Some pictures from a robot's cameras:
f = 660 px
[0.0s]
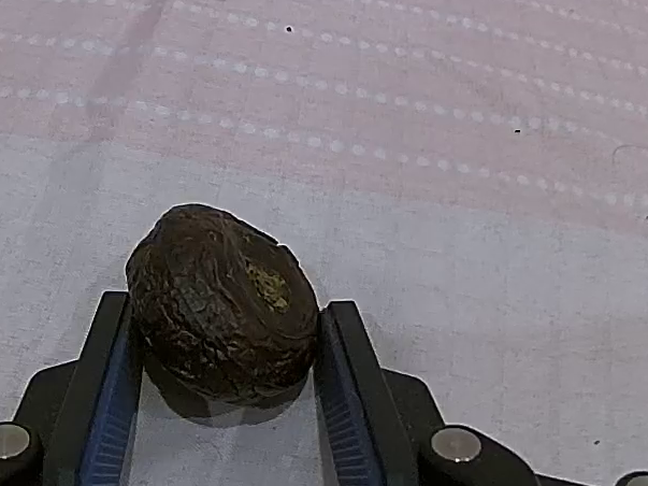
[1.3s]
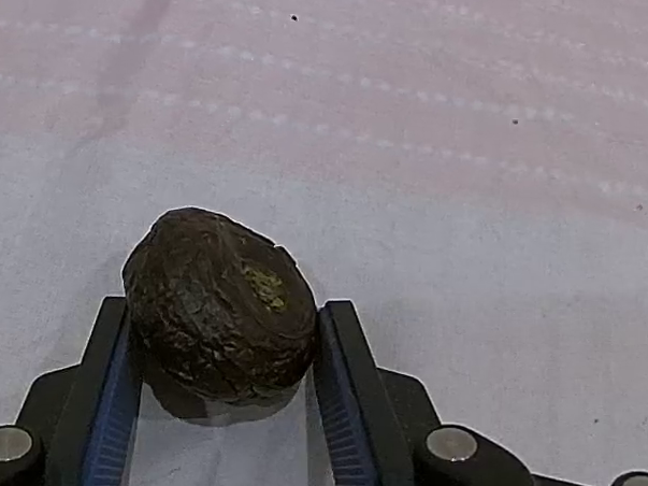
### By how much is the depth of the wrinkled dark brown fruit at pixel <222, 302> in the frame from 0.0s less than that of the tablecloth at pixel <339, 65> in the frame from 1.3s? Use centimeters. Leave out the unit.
7.5

